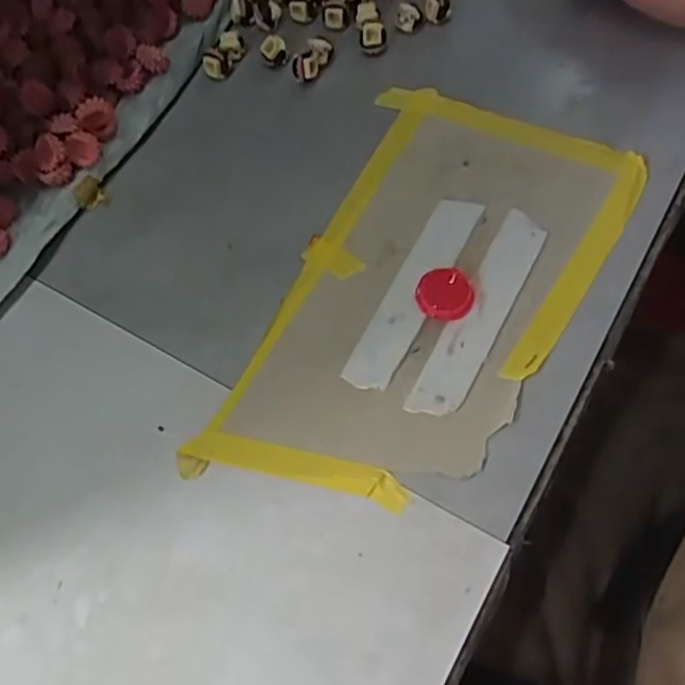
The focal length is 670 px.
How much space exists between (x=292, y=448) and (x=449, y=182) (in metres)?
0.165

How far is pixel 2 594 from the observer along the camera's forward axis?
310mm

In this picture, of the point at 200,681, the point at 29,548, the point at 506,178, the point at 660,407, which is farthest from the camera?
the point at 660,407

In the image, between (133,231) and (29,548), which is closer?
(29,548)

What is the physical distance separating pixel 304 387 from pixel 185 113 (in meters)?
0.190

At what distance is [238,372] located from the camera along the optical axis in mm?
340

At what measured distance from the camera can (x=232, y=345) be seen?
34.7 cm

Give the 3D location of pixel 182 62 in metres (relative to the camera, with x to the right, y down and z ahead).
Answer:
(-0.098, -0.171, 0.405)

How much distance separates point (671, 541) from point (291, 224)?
0.275 metres

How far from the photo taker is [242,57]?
40.9cm

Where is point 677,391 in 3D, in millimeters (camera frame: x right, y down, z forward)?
(216, 31, 428)

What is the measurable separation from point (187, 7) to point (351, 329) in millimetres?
231

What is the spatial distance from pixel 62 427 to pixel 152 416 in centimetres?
4.6

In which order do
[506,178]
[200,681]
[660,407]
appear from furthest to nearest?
[660,407] > [506,178] > [200,681]

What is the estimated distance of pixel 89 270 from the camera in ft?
1.223

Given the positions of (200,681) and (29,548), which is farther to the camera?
(29,548)

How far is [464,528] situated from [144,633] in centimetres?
15.0

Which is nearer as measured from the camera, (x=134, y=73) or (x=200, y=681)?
(x=200, y=681)

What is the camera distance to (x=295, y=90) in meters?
0.398

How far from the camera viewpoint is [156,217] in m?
0.376

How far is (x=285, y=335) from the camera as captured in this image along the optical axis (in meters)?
0.345

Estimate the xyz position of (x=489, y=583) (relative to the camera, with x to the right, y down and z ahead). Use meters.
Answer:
(0.063, 0.104, 0.287)

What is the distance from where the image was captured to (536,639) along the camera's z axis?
0.387 meters
